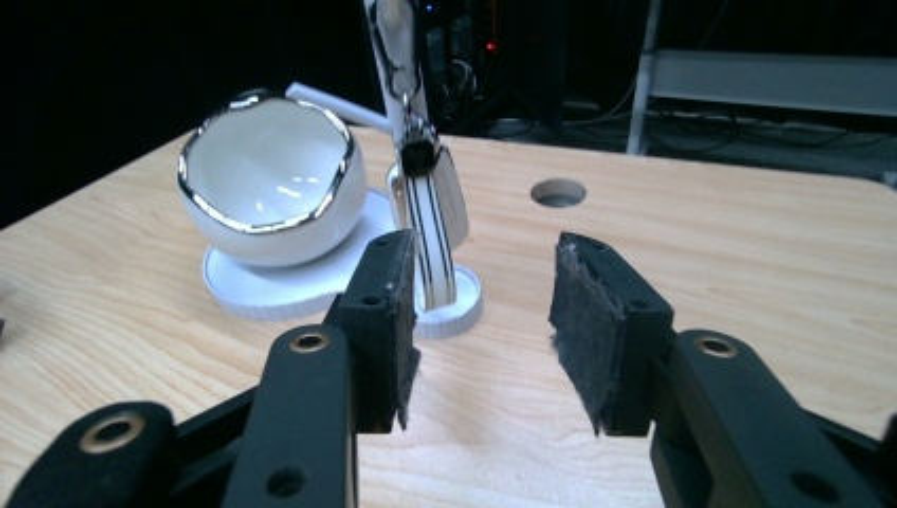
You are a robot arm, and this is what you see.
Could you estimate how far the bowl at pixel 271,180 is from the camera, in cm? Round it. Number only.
39

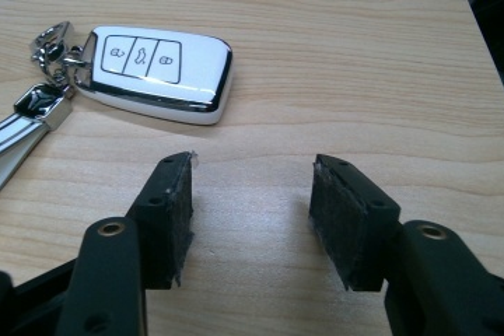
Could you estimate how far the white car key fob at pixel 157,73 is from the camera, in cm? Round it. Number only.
12

